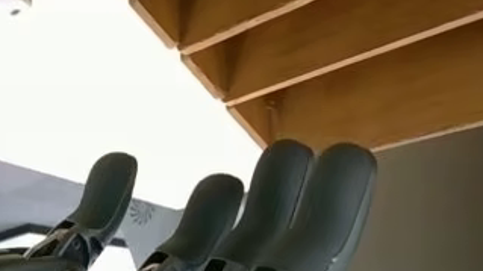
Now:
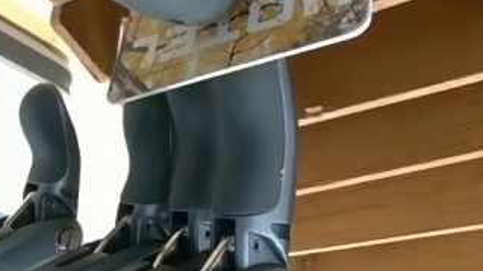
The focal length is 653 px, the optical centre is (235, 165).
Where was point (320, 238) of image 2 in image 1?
[282, 73]
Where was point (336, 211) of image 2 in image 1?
[294, 46]
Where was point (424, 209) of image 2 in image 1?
[374, 28]
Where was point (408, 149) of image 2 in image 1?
out of view
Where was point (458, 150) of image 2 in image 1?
out of view
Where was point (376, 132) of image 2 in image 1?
out of view
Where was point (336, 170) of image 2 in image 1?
out of view
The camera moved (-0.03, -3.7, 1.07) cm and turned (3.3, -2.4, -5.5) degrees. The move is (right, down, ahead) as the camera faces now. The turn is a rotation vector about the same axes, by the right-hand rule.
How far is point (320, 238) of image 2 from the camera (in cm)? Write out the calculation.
Same point in image 1: (282, 73)
Lens distortion: small
With the camera's turn undone = (282, 73) rotated by (-3.3, 2.4, 5.5) degrees = (316, 117)
Disparity in y = 117 - 238 = -121 px
Pixels from centre = 117 - 165 = -48 px
Depth = (focal length * move down - pixels from centre * move ahead) / disparity = (653 * (-3.7) - (-48) * 1.07) / (-121) = (-2416.1 - (-51.36)) / (-121) = -2364.74 / (-121) = 19.5 cm
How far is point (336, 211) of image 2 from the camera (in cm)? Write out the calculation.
Same point in image 1: (294, 46)
Lens distortion: small
With the camera's turn undone = (294, 46) rotated by (-3.3, 2.4, 5.5) degrees = (330, 91)
Disparity in y = 91 - 211 = -120 px
Pixels from centre = 91 - 165 = -74 px
Depth = (focal length * move down - pixels from centre * move ahead) / disparity = (653 * (-3.7) - (-74) * 1.07) / (-120) = (-2416.1 - (-79.18)) / (-120) = -2336.92 / (-120) = 19.5 cm
